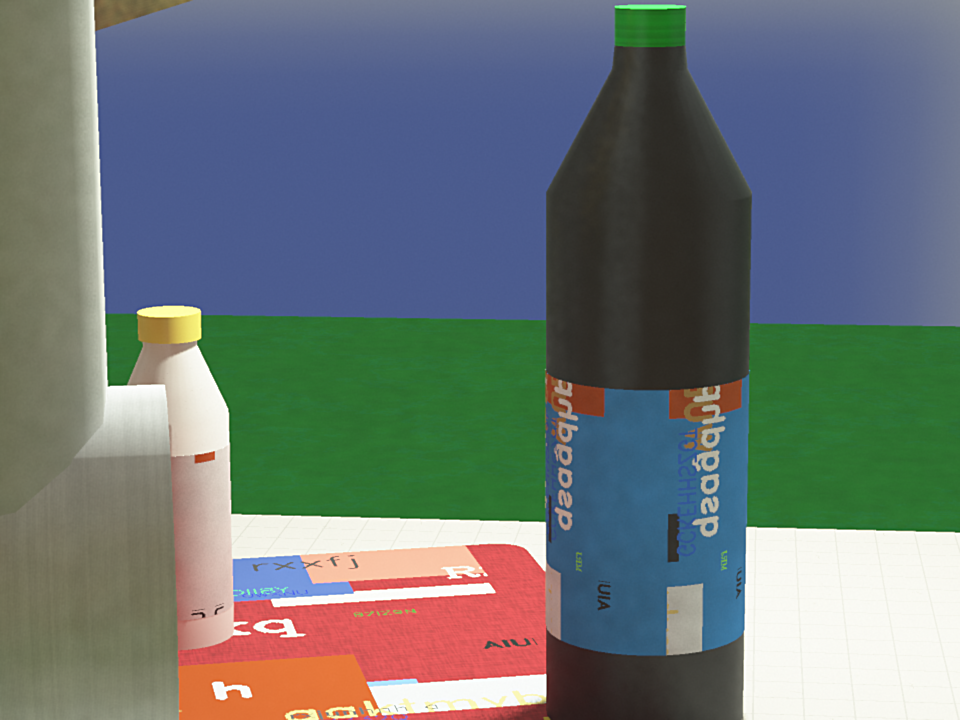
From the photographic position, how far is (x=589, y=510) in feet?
3.285

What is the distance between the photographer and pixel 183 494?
44.47 inches

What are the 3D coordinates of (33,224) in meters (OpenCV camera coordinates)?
(-0.120, -0.036, 0.634)

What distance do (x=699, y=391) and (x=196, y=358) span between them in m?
0.273

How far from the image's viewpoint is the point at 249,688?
1088 millimetres

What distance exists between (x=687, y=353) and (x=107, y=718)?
37.8 centimetres

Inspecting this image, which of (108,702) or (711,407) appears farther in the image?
(711,407)

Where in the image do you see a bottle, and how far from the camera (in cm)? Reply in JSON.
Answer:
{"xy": [647, 396], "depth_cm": 98.3}

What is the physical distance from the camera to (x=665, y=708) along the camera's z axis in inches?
39.73

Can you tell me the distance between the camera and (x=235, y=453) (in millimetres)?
4237

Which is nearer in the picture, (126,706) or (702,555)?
(126,706)

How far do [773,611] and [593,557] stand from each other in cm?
22.7

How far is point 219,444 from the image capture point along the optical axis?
1.139 meters

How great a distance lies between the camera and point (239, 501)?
3.897m

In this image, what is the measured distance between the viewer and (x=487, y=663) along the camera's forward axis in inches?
44.15

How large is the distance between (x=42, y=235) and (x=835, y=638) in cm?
62.1

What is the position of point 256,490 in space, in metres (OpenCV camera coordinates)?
(-0.375, 0.219, 3.970)
